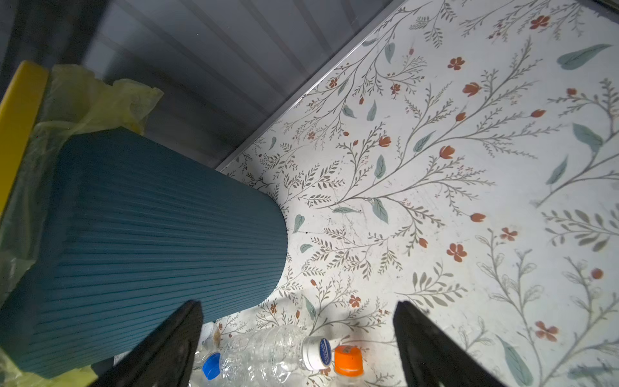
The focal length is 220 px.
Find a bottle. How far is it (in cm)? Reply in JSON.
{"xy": [349, 359], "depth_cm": 22.6}
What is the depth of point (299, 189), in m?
0.369
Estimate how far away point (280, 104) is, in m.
0.473
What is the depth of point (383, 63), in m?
0.327
